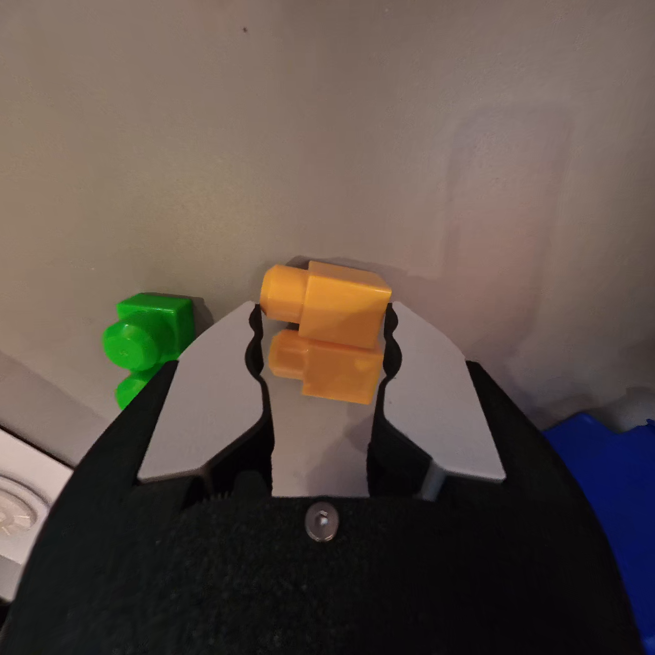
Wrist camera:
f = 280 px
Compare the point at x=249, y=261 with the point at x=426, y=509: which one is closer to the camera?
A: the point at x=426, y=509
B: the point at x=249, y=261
A
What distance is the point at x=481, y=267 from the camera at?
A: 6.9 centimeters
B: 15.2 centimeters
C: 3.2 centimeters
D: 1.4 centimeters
B
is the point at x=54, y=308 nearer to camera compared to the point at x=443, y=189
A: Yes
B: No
B
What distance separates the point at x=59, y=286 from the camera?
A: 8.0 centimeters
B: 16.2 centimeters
B
